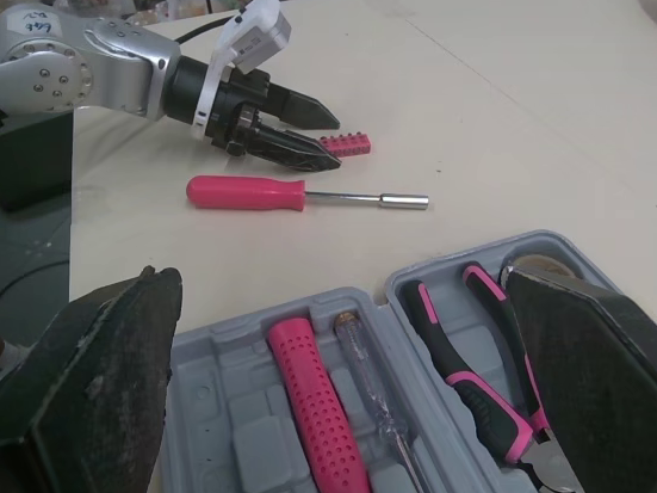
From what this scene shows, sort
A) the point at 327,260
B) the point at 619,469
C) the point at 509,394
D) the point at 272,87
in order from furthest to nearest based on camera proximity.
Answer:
the point at 272,87
the point at 327,260
the point at 509,394
the point at 619,469

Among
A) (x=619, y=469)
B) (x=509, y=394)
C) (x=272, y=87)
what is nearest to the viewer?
(x=619, y=469)

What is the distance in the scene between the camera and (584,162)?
379 mm

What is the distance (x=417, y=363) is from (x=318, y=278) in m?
0.086

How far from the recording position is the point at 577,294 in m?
0.079

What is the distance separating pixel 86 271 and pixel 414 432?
22.7 cm

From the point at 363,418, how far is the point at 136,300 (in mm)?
177

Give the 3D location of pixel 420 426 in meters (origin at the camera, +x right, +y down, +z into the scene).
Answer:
(0.042, 0.083, 0.219)

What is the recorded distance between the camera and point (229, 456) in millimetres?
215

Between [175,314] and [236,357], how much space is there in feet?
0.539

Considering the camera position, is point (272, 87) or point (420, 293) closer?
point (420, 293)

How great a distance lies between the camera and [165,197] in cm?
35.3

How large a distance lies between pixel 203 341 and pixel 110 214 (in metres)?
0.150

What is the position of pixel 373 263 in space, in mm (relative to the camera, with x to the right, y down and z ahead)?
(29, 11, 305)

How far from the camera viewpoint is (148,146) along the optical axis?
0.400m

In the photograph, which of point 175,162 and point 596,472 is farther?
point 175,162

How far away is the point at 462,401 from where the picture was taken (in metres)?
0.225

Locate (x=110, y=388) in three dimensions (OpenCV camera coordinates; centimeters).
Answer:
(-3.0, 2.0, 6.4)

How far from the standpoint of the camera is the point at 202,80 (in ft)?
1.101

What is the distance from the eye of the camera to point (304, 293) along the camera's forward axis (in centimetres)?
28.9

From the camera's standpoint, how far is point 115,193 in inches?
14.06

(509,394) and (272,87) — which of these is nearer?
(509,394)

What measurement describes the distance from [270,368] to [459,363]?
0.317 feet
